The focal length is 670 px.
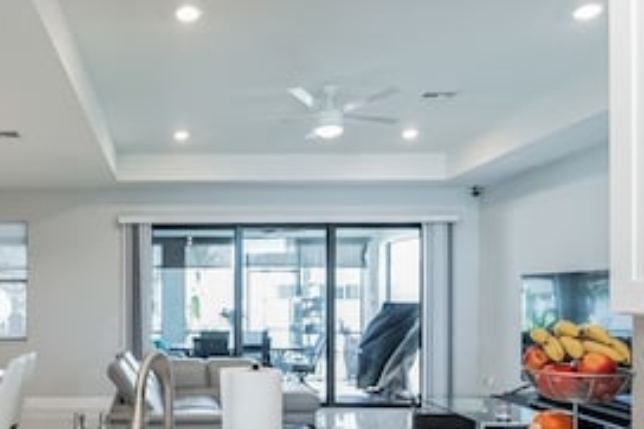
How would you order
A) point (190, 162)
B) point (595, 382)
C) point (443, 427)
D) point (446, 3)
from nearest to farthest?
point (595, 382), point (446, 3), point (443, 427), point (190, 162)

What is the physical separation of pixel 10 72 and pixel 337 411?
5358mm

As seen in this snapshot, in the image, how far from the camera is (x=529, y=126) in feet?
19.2

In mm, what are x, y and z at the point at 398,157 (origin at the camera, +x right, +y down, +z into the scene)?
(701, -546, 7414)

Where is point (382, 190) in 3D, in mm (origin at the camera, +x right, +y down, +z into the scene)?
(569, -222, 7703)

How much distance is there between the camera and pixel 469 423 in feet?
17.0

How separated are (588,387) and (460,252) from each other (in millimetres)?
6268

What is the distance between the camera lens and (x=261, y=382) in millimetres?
1620

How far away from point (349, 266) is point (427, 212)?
99cm

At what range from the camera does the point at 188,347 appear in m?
7.25

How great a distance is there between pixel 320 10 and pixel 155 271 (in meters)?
4.28

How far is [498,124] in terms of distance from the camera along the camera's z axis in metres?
6.35

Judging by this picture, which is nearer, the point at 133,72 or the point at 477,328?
the point at 133,72

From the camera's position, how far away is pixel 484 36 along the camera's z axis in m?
4.31

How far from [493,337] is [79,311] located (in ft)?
14.3

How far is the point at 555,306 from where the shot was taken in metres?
6.03

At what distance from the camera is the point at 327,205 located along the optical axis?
7.63 m

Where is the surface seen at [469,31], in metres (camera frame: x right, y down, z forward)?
(0.76, -0.99, 4.21)

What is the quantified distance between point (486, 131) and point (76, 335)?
446cm

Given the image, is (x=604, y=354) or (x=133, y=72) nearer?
(x=604, y=354)

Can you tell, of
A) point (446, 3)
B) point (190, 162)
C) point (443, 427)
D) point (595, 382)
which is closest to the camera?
point (595, 382)

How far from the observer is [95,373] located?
6.83 meters

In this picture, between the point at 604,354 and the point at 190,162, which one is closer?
the point at 604,354
